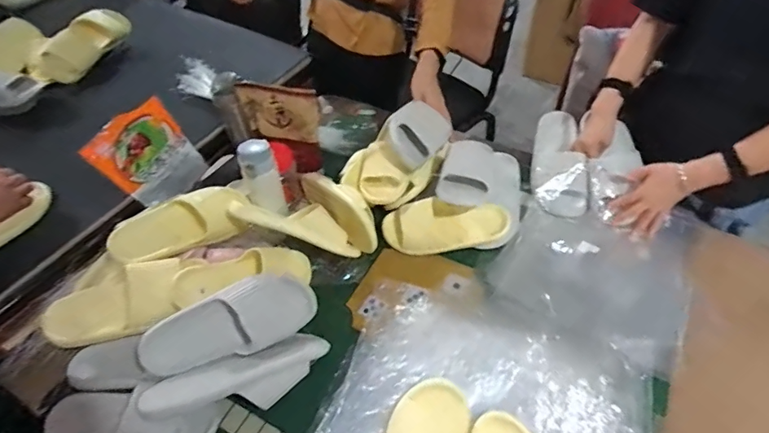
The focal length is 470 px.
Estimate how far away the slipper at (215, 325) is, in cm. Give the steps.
Edges: (143, 369), (309, 286)
True size across the line of sight ≈ 30.1 cm
Apparent size = √((309 − 143)² + (369 − 286)²) = 186 px
Depth = focal length × true size ÷ apparent size = 470 × 30.1 ÷ 186 = 76.1 cm
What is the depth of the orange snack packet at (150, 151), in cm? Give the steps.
Edges: (113, 117), (172, 197)
True size across the line of sight ≈ 20.2 cm
Apparent size = √((172 − 113)² + (197 − 117)²) = 99 px
Depth = focal length × true size ÷ apparent size = 470 × 20.2 ÷ 99 = 95.9 cm
